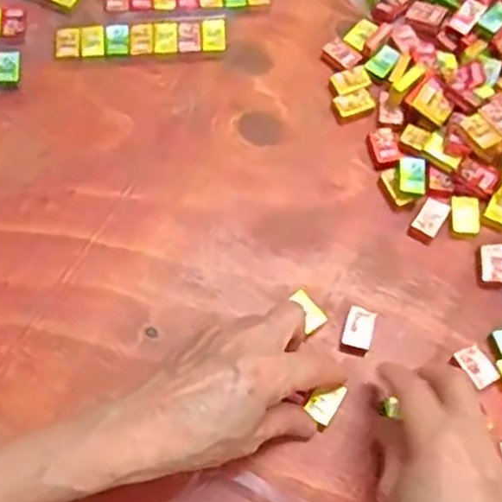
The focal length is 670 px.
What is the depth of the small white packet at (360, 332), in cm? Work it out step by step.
Edges: (362, 307), (351, 350)
True size: about 2.7 cm
Size in pixels = sqrt((362 - 351)^2 + (350 - 307)^2) = 44 px
Distance = focal length * true size / size in pixels = 670 * 2.7 / 44 = 41.1 cm
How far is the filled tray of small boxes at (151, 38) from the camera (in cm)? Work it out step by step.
Edges: (53, 41), (227, 35)
True size: about 12.3 cm
Size in pixels = sqrt((227 - 53)^2 + (41 - 35)^2) = 174 px
Distance = focal length * true size / size in pixels = 670 * 12.3 / 174 = 47.4 cm
